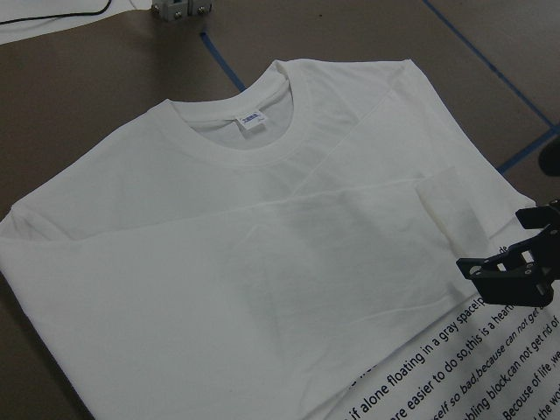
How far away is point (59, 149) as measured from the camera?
1.263 ft

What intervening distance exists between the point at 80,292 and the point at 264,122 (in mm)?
258

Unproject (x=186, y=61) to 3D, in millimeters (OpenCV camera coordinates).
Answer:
(-110, -177, 477)

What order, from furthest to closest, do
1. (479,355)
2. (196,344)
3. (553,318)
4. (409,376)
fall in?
(553,318) → (479,355) → (409,376) → (196,344)

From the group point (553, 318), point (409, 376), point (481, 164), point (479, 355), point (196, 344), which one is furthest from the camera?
point (481, 164)

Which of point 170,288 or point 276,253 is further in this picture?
point 276,253

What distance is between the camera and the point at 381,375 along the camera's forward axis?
356mm

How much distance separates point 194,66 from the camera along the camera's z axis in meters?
0.477

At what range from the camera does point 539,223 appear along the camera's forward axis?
37.1 centimetres

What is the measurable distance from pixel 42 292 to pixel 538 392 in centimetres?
45.3

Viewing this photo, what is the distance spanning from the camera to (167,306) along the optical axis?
340 mm

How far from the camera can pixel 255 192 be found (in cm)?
41.4

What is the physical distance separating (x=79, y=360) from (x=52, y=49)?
32.9 cm

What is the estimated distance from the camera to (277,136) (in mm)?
459

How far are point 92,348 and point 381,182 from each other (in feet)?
1.080

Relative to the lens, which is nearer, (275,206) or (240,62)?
(275,206)

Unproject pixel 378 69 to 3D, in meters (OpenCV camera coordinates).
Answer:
(0.134, -0.195, 0.556)

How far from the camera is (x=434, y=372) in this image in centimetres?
36.9

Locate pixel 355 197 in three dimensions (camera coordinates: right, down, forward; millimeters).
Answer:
(82, -16, 442)

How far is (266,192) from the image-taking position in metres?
0.418

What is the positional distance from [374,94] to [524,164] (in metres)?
0.223

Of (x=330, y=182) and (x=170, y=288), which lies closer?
(x=170, y=288)

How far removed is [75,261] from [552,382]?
45.8 cm
